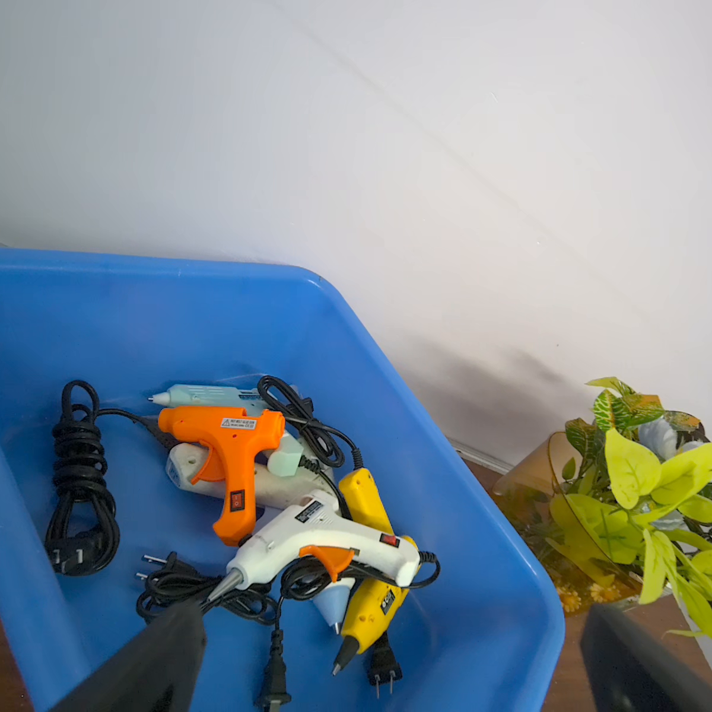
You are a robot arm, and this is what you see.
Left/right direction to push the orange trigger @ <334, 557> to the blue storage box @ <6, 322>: left.
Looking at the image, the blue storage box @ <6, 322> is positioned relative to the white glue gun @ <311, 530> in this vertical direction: up.
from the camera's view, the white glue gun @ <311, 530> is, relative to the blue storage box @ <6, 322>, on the right.
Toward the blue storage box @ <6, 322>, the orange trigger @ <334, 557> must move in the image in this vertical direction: up.
